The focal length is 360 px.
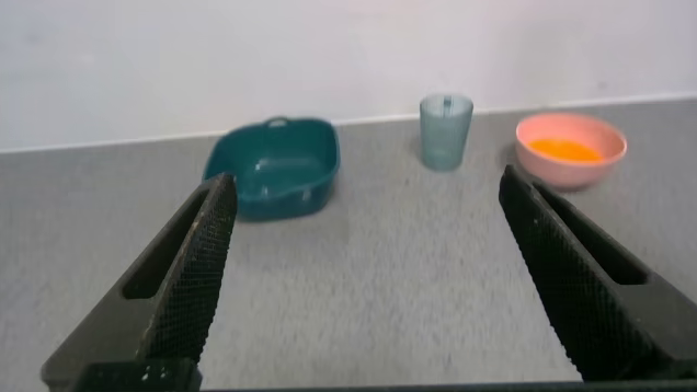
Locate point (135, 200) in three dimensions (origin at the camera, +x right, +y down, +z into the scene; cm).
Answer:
(-38.8, 0.9, 63.3)

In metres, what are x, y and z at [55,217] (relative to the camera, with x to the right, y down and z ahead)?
(-0.524, 0.038, 0.615)

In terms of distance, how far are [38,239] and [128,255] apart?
186mm

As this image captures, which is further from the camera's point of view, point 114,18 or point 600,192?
point 114,18

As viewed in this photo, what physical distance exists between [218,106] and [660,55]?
2.936 ft

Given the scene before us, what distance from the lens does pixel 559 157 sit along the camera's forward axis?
1.906 ft

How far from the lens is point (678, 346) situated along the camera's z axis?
0.065 m

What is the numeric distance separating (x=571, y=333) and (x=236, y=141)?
61.7cm

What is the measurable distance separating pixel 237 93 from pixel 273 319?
1.666 feet

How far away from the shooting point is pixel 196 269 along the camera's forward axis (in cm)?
8.7

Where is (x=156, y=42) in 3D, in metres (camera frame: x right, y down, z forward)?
(-0.377, -0.302, 0.680)

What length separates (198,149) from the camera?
0.751m

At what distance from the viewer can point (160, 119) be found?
30.84 inches

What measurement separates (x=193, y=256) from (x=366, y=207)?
0.487 metres

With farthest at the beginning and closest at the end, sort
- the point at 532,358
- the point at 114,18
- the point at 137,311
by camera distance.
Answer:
the point at 114,18 > the point at 532,358 > the point at 137,311

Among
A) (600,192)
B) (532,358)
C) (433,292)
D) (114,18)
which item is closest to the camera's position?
(532,358)

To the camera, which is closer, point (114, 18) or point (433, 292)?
point (433, 292)

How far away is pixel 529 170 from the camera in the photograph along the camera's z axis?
54.7cm

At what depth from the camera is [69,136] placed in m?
0.810

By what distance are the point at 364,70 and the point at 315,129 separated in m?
0.179

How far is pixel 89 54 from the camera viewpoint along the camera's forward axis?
0.693 metres

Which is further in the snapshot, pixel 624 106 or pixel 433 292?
pixel 624 106

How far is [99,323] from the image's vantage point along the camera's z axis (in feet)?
0.222
